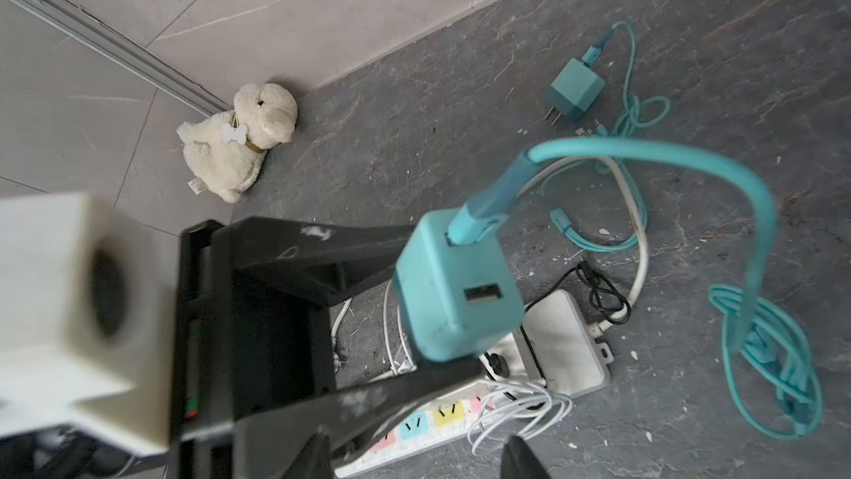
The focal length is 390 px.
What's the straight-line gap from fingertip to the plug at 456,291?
0.040 m.
